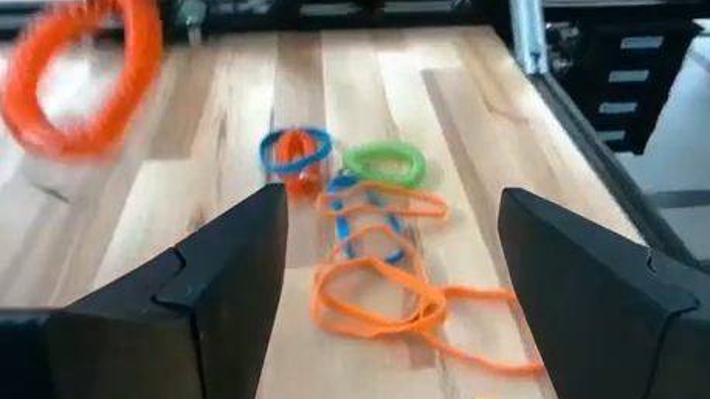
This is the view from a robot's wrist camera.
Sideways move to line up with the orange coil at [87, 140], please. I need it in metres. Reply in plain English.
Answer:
The side-to-side move that centers the gripper on the orange coil at [87, 140] is 0.082 metres to the left.
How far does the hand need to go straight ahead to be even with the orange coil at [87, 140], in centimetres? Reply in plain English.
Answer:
The approach-axis offset between the TCP and the orange coil at [87, 140] is 3.0 centimetres.
